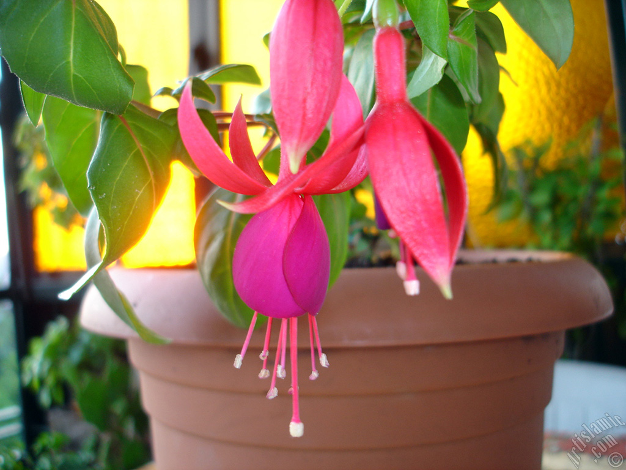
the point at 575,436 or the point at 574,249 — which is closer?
the point at 575,436

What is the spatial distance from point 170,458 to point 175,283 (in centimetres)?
11

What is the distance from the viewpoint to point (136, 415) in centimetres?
85

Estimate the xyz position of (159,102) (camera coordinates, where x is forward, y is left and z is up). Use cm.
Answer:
(102, 33, 28)

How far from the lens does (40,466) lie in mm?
798

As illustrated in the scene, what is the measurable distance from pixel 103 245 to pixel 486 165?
28.6 inches

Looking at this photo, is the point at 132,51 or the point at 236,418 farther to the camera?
the point at 132,51

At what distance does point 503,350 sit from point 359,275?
89 millimetres

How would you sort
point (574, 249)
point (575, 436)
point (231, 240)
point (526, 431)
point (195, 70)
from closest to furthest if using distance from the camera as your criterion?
point (231, 240)
point (526, 431)
point (575, 436)
point (574, 249)
point (195, 70)

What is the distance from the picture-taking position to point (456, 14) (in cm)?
23

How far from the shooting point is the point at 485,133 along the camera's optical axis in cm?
32

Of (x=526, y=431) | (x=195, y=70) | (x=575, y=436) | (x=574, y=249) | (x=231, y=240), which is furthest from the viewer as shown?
(x=195, y=70)

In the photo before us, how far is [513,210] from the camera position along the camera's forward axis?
0.80 m

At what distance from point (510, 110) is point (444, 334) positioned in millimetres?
626

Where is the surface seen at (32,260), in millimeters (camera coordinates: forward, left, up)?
(1104, 647, -59)

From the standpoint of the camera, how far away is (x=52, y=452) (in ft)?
2.72

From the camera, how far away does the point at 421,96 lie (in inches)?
8.7

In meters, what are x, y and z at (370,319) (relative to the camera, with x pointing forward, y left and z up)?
(0.24, -0.03, -0.04)

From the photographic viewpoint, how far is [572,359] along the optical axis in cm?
75

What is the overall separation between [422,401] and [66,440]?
32.9 inches

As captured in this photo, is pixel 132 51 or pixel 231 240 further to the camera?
pixel 132 51

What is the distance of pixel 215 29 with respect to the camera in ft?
3.35

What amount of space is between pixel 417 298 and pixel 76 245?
42.6 inches
